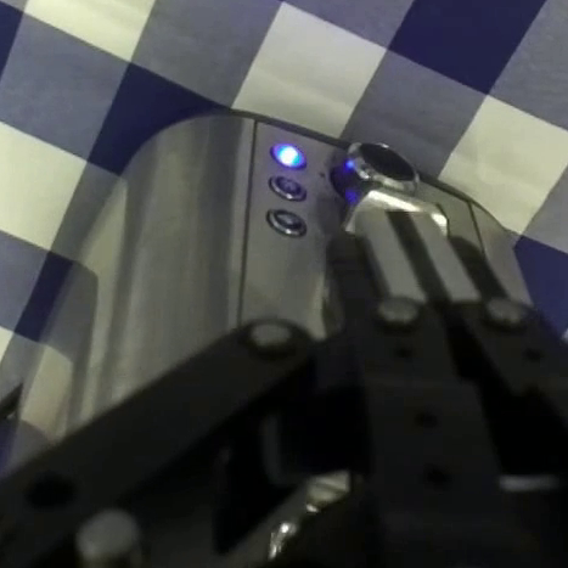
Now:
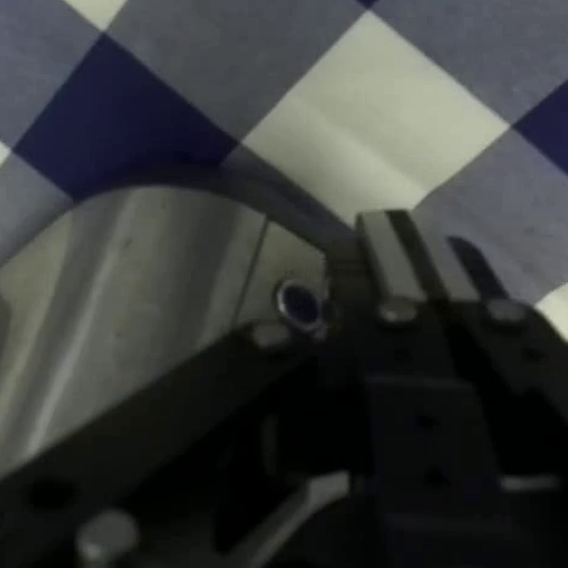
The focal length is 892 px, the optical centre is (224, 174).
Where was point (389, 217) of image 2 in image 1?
on the gripper
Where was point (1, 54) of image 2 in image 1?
[69, 96]
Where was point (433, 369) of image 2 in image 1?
on the gripper
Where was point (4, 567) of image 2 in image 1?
on the gripper
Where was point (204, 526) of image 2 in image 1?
on the gripper
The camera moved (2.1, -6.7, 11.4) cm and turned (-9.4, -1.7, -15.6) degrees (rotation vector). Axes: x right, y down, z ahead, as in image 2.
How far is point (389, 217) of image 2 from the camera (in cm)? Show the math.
Same point in image 1: it moves with the camera, so can't triangulate
Estimated depth: about 16.7 cm
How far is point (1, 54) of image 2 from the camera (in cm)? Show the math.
Same point in image 1: (69, 96)
Lens distortion: small
With the camera's turn undone = (69, 96) rotated by (9.4, 1.7, 15.6) degrees = (139, -89)
Parallax in y = -89 - 54 = -143 px
Pixels from centre = -89 - 174 = -263 px
Depth = (focal length * move down - pixels from centre * move ahead) / parallax = (892 * (-6.7) - (-263) * 11.4) / (-143) = (-5976.4 - (-2998.2)) / (-143) = -2978.2 / (-143) = 20.8 cm
